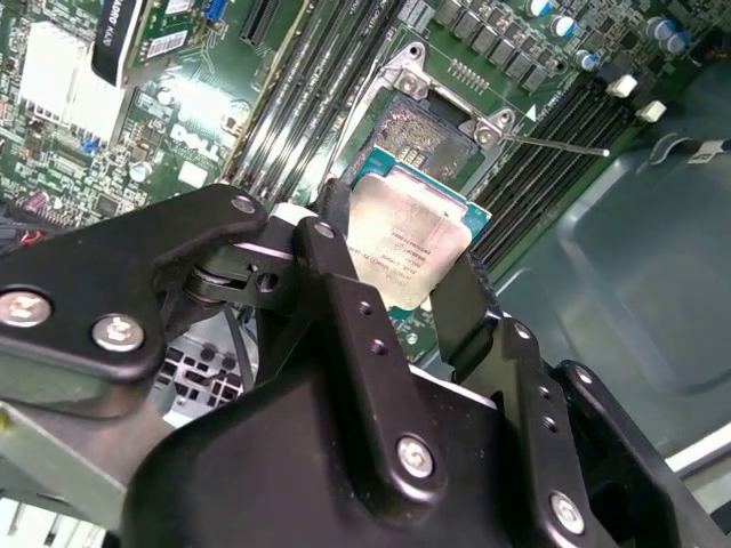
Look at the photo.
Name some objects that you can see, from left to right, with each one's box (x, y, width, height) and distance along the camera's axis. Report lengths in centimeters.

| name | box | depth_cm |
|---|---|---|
| green motherboard | [0, 0, 731, 227] | 22.3 |
| metal CPU socket | [343, 95, 137, 89] | 23.2 |
| metal CPU socket | [348, 167, 124, 144] | 15.0 |

